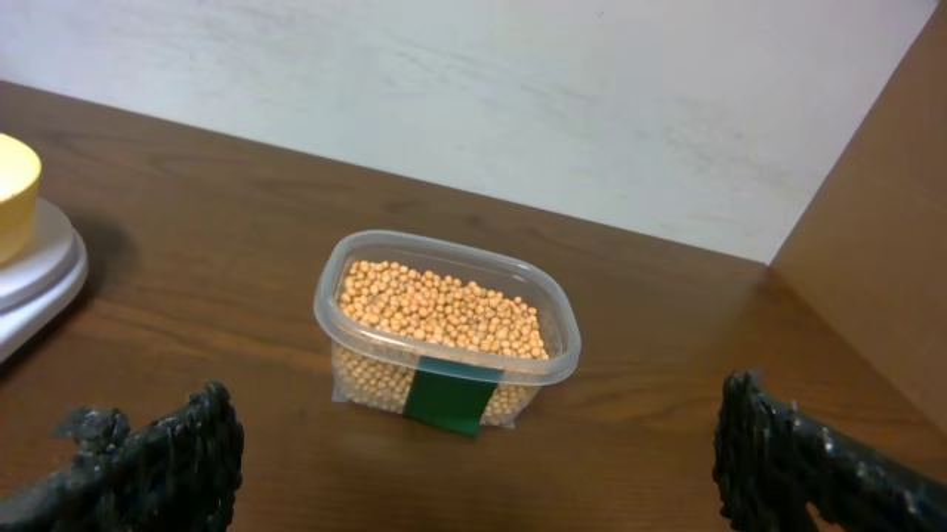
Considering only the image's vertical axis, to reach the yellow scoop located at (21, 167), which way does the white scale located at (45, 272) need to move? Up.
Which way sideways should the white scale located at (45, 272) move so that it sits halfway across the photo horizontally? Right.
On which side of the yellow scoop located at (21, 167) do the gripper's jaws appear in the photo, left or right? Right.
